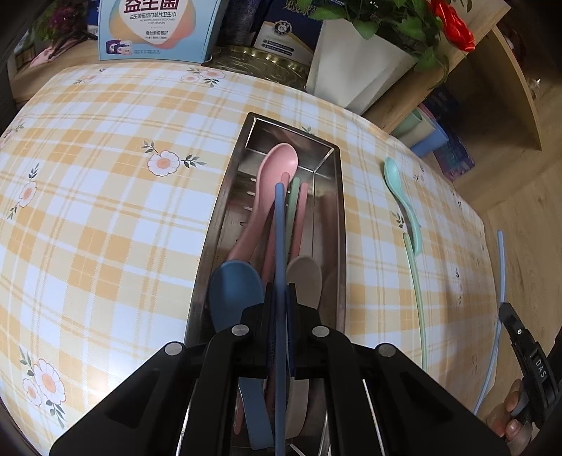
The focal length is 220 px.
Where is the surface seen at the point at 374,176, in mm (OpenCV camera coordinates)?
(135, -80, 279)

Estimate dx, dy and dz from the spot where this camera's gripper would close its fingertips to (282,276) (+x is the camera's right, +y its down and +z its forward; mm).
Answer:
(2, -9, -5)

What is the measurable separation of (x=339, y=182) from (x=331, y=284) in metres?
0.088

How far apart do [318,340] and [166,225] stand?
136 mm

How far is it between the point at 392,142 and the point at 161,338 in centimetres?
42.9

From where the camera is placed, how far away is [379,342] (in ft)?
0.584

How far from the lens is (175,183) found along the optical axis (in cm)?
16.7

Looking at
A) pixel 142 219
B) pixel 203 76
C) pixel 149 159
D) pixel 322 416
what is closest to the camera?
pixel 322 416

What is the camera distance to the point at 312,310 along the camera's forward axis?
0.098 m

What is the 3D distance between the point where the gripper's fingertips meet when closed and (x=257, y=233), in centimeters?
4.6

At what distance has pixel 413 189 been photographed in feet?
1.057

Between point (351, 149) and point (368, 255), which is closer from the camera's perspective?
point (368, 255)

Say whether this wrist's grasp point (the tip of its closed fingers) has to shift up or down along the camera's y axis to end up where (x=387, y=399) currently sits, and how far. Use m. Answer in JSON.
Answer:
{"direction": "down", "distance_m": 0.017}

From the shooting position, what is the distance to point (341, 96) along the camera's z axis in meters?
0.302

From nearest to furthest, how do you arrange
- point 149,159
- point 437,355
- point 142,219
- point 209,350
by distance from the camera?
1. point 209,350
2. point 142,219
3. point 149,159
4. point 437,355

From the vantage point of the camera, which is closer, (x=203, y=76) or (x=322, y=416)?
(x=322, y=416)

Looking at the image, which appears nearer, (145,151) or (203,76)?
(145,151)

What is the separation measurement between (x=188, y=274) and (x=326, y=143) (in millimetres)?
171

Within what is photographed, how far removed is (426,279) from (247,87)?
374 mm

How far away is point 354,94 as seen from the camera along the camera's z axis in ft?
0.947

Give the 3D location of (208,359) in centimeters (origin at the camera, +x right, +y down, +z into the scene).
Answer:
(-2.4, 4.3, 6.2)

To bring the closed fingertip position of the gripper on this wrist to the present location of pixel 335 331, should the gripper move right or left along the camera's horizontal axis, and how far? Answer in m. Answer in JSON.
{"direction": "right", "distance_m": 0.023}

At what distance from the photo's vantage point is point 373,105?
1.128ft

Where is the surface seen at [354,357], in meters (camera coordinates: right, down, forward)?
(0.026, 0.044, 0.063)

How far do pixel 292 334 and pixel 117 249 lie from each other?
0.138 metres

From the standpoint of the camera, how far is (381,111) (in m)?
0.325

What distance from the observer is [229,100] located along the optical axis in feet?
0.773
